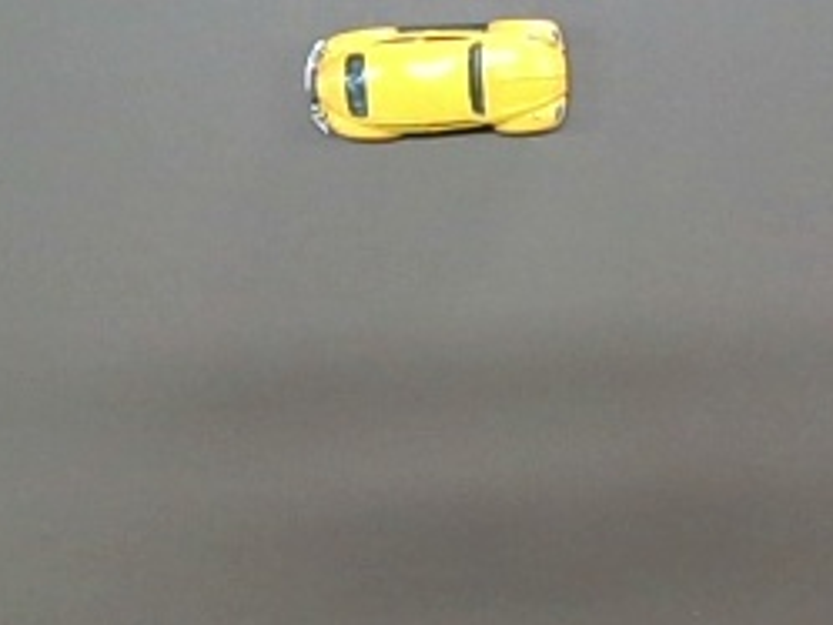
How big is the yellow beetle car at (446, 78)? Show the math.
Actual size ~ 11.0 cm
Endpoints: (305, 82), (566, 75)
Apparent size = sqrt((566 - 305)**2 + (82 - 75)**2) = 261 px
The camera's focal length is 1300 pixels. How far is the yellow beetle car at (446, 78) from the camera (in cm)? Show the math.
Depth = focal length * actual size / apparent size = 1300 * 11.0 / 261 = 54.8 cm
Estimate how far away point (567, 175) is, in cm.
56.8
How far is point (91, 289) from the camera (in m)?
0.577
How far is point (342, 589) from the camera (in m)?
0.601
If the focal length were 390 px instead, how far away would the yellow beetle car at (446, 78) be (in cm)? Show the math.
Depth = focal length * actual size / apparent size = 390 * 11.0 / 261 = 16.4 cm
